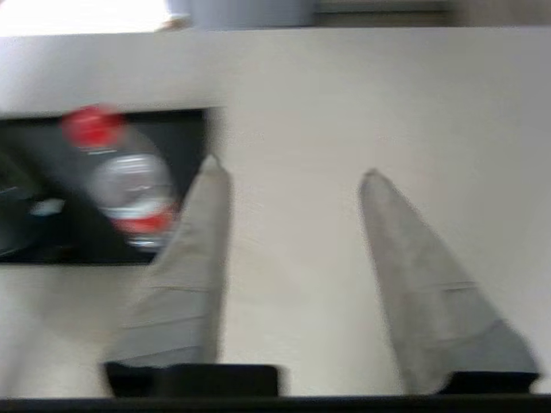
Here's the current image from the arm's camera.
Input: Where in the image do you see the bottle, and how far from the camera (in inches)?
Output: (125,183), 13.9 inches
